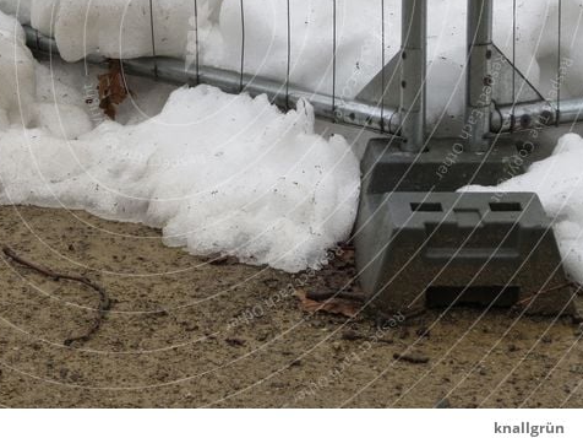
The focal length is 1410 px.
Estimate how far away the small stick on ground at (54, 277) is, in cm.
331.6
